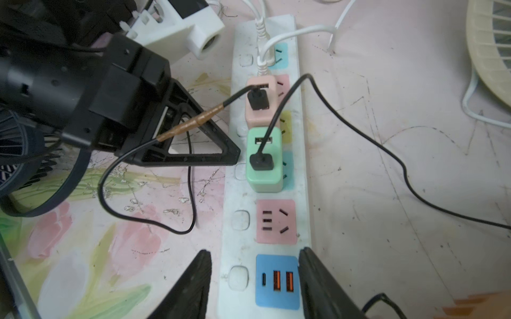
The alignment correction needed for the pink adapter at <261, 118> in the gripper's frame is 0.01 m to the right and 0.05 m up.
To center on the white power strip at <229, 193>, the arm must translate left.
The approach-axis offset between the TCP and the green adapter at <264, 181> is 0.04 m.
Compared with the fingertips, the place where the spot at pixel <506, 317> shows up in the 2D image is lower.
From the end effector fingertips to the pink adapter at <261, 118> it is 0.09 m.
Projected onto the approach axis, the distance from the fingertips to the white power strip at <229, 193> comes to 0.07 m.
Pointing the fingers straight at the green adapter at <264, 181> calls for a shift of 0.01 m to the right and 0.02 m up.
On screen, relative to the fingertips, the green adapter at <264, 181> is higher.
